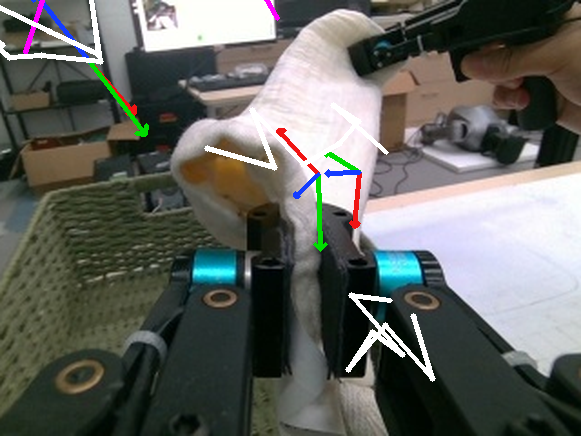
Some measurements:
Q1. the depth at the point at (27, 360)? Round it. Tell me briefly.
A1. Roughly 26 cm.

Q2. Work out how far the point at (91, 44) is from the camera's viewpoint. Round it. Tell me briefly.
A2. Estimated at 260 cm.

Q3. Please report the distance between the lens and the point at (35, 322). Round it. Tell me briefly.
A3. Around 28 cm.

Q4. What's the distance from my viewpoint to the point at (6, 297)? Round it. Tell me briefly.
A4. 25 cm or so.

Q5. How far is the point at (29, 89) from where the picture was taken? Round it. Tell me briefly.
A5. Depth: 274 cm.

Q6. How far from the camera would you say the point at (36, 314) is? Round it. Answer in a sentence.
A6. Its depth is about 29 cm.

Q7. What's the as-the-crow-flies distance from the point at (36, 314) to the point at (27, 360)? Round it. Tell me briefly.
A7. Estimated: 4 cm.

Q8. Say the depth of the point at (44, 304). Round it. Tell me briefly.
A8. About 31 cm from the camera.

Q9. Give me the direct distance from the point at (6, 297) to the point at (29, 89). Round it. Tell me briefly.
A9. Approximately 320 cm.

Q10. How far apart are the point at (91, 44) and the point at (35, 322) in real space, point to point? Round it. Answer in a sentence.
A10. That's roughly 289 cm.

